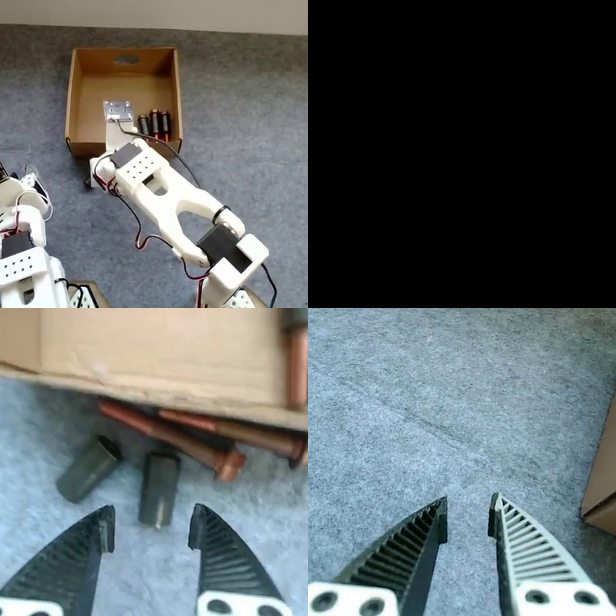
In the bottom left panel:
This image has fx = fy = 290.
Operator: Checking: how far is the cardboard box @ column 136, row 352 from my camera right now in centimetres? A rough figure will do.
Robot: The depth is 14 centimeters.
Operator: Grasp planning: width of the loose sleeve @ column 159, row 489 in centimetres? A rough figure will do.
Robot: 2 centimeters, roughly.
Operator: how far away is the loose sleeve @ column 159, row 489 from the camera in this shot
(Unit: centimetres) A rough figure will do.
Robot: 15 centimeters, roughly.
